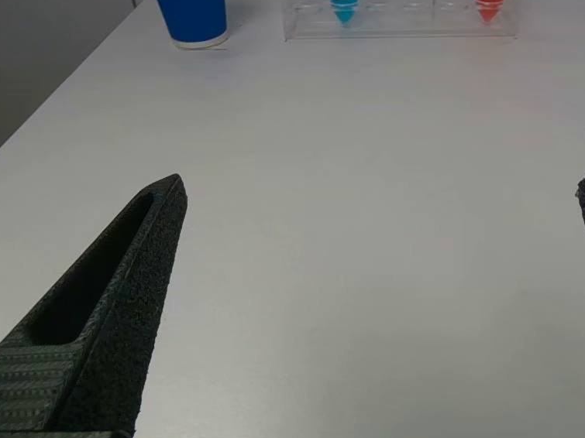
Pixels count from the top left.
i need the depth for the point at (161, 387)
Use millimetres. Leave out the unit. 247
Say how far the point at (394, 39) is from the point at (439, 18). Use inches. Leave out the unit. 2.2
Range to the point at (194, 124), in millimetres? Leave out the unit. 415
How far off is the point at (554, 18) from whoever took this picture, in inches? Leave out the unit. 20.2
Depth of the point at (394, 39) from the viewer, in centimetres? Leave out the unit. 50.4
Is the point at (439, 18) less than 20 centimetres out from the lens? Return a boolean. False
